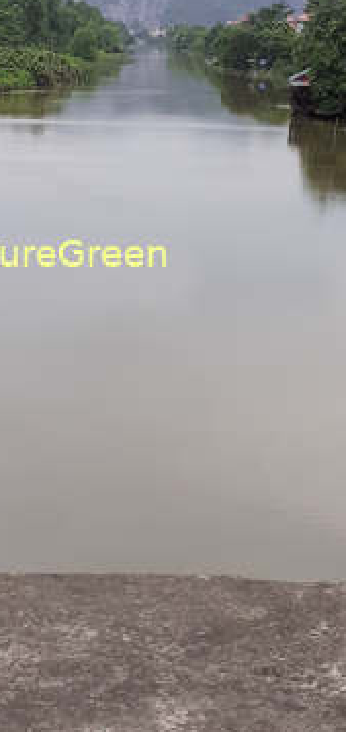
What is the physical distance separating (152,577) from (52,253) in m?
19.8

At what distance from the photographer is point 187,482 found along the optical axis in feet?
35.9

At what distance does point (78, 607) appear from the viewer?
7.22ft

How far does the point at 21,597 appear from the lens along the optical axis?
2238mm

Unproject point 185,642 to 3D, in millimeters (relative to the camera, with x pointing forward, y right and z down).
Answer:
(2095, 21, 473)

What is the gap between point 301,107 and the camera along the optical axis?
51863 mm

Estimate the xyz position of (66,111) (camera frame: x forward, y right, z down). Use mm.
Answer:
(55724, -4889, -11686)

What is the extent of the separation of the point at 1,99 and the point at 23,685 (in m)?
61.8

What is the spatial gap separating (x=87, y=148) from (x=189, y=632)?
38.2m

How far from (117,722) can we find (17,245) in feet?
70.4

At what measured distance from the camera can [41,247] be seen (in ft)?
74.4

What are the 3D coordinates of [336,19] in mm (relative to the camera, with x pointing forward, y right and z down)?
(49645, 6744, -14260)

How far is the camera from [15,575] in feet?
7.86

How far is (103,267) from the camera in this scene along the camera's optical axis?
2059 cm

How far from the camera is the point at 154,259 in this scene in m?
21.4

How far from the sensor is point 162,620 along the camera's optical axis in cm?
217
